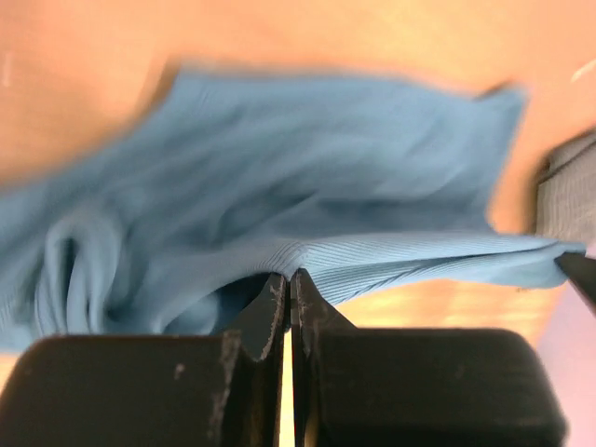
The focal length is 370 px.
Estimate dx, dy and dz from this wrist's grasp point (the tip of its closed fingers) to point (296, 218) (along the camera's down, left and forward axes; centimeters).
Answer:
(-2.3, -0.2, 11.2)

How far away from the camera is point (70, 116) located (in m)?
0.174

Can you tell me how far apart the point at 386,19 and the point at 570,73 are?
313 millimetres

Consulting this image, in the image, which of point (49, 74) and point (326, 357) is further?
point (49, 74)

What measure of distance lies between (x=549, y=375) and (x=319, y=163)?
0.726 metres

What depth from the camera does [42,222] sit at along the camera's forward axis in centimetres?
17.2

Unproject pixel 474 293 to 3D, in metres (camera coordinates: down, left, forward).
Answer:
(0.090, -0.232, 0.480)

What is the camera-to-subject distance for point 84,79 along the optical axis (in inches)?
6.77

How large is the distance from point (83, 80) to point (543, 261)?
14.84 inches

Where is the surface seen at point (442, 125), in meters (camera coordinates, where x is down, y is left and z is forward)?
(-0.090, -0.130, 0.328)

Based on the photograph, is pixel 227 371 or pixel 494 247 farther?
pixel 494 247

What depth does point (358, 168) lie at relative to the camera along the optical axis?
28.9cm

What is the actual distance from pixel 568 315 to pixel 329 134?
0.677 metres

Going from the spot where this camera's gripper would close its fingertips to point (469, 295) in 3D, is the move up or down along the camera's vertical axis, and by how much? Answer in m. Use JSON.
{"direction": "down", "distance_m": 0.073}

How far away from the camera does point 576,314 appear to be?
26.24 inches

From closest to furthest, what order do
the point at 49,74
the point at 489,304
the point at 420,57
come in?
the point at 49,74, the point at 420,57, the point at 489,304

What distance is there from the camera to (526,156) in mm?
437

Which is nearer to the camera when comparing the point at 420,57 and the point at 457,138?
the point at 420,57

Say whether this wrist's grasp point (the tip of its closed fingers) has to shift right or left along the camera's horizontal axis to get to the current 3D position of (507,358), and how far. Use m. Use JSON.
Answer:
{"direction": "right", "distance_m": 0.022}

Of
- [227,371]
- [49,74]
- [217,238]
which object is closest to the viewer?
[227,371]

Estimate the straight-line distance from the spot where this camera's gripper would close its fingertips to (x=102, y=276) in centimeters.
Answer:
9.7

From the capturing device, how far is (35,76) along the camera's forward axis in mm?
162

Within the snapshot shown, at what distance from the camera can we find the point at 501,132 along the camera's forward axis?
0.381 meters

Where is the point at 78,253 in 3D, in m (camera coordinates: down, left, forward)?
(0.013, 0.105, 0.172)

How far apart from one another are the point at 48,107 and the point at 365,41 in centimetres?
19.8

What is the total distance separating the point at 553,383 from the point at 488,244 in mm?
582

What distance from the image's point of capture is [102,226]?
17.9 centimetres
